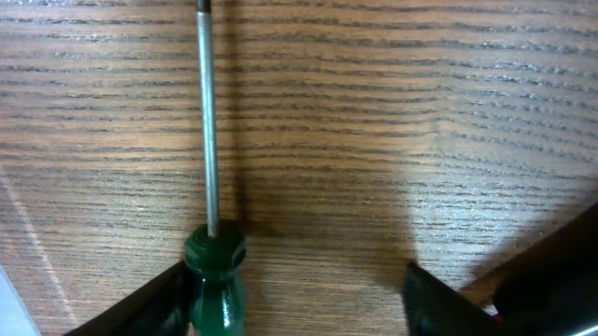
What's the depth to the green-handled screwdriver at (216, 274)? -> About 8.2cm
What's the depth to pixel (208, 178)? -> About 8.0cm
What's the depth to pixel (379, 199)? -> About 8.5cm
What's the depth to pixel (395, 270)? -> About 9.5cm
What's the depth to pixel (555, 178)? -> About 8.2cm
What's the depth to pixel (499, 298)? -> About 9.6cm
